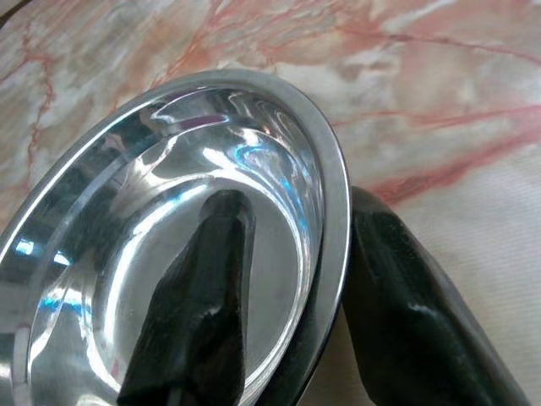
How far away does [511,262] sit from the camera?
95mm

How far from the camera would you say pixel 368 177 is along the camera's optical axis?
0.13m

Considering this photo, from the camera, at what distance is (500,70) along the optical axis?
126 mm

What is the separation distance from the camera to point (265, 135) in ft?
0.45

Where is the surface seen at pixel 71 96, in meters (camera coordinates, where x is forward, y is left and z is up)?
(0.343, 0.199, 0.103)

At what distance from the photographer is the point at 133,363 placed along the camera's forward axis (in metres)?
0.06

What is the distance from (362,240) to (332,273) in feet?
0.03

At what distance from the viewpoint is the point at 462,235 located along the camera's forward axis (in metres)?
0.10

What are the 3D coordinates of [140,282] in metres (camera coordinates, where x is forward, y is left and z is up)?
(0.154, 0.058, -0.038)

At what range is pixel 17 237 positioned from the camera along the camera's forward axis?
146mm

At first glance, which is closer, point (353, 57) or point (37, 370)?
point (37, 370)

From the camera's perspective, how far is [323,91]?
0.16m

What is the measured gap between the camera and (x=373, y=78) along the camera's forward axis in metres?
0.15

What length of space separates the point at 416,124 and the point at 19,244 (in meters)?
0.17

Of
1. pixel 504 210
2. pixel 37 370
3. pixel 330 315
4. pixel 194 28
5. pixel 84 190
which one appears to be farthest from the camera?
pixel 194 28

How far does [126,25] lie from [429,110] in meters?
0.36

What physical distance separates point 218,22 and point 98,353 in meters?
0.24

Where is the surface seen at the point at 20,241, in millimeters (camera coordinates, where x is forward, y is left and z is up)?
(146, 107, -19)

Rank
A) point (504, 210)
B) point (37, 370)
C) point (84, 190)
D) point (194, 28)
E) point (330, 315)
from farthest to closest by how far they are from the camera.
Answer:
point (194, 28) > point (84, 190) > point (37, 370) > point (504, 210) > point (330, 315)

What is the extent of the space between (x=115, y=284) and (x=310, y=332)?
12.3 centimetres

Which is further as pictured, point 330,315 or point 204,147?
point 204,147

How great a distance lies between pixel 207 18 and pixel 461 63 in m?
0.21
